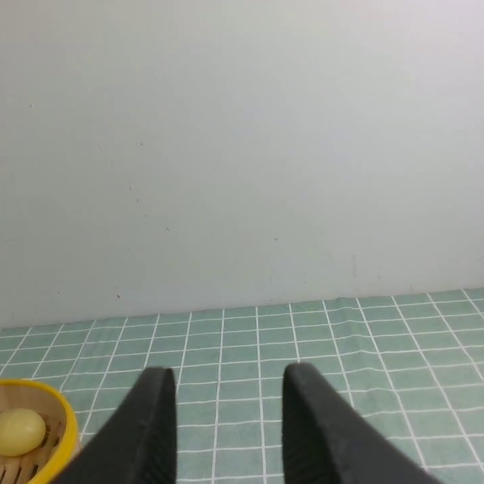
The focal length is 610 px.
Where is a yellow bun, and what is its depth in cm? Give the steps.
Location: (17, 427)
Edges: (8, 411), (22, 453)
Size in the image = √((22 - 8)² + (453 - 411)²) = 44 px
Physical size ≈ 4.2 cm
Depth = focal length × physical size / size in the image = 610 × 4.2 / 44 = 58.2 cm
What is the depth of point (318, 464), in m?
0.087
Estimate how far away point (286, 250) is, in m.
0.835
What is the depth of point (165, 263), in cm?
85.3
